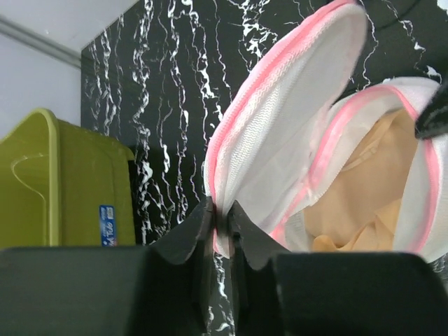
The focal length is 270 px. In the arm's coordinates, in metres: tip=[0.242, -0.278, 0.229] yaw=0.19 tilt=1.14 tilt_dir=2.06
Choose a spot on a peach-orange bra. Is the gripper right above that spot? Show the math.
Peach-orange bra: at (371, 189)
Where the gripper would land: (314, 214)
Error right in the picture: about 0.059 m
Error up in the picture: about 0.025 m
Picture right, in the arm's axes = (cos(yaw), sin(yaw)) = (cos(0.19), sin(0.19)) = (0.982, 0.189)
Picture up, in the arm's axes = (-sin(yaw), cos(yaw)) = (-0.189, 0.982)
Move = error right * picture right + error up * picture up = 0.059 * (0.982, 0.189) + 0.025 * (-0.189, 0.982) = (0.053, 0.036) m
Goal = tip + move = (0.242, -0.278) + (0.053, 0.036) = (0.295, -0.242) m
Distance to move = sqrt(0.053^2 + 0.036^2) = 0.064 m
Lined up (within 0.02 m)? 0.064 >= 0.02, so no
